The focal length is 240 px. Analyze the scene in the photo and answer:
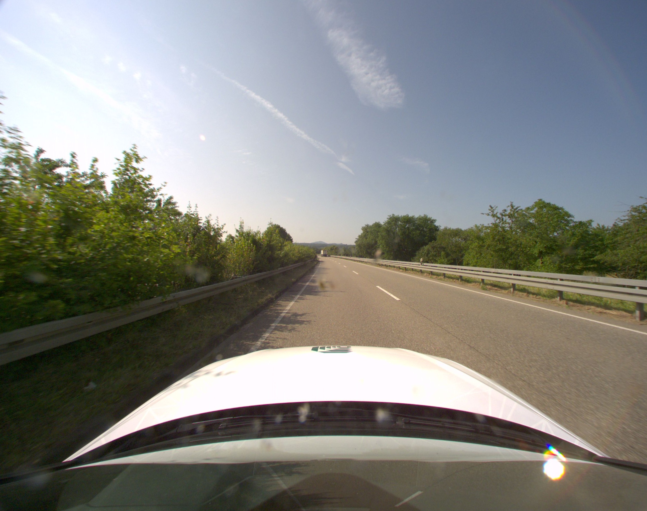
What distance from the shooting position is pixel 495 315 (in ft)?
19.9

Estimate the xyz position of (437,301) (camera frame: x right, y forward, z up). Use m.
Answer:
(3.64, 8.06, -1.55)

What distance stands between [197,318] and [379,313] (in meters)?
4.34

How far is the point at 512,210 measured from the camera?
3090 cm

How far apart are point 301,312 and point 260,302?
1.34 m

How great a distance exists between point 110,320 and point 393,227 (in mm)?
75735

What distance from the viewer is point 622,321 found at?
5.37 meters

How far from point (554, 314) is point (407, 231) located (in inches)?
2637

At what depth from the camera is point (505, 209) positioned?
3089 centimetres

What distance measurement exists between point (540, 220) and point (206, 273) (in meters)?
38.8

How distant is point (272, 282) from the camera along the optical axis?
11.8 m

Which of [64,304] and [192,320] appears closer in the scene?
[64,304]

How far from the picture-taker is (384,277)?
56.4 ft

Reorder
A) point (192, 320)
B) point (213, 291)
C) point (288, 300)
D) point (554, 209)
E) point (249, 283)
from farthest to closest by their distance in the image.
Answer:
point (554, 209) → point (249, 283) → point (288, 300) → point (213, 291) → point (192, 320)

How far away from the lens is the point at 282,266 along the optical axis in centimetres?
1494

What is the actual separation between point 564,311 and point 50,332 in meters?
9.99

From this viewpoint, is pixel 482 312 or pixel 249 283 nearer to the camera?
pixel 482 312

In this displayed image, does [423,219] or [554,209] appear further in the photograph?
[423,219]

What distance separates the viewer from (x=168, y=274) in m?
3.99

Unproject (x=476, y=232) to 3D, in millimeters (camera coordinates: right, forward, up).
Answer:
(32596, 53196, 4593)

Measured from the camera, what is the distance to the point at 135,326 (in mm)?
3947

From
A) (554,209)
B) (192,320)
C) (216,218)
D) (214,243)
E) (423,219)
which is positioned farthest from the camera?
(423,219)

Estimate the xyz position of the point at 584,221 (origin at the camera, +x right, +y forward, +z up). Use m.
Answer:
(35.48, 33.50, 4.48)
